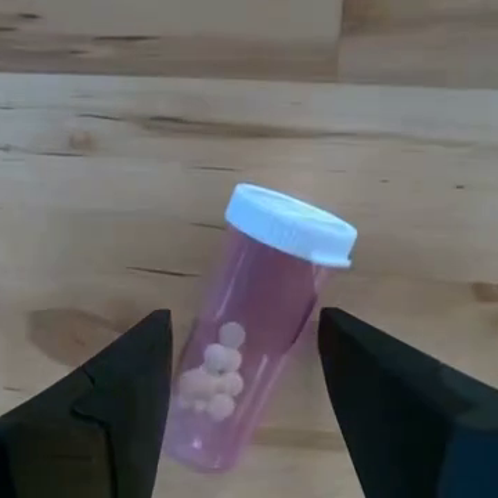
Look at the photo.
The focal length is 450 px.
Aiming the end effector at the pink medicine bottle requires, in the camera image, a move up.
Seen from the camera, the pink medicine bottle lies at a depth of 9 cm.
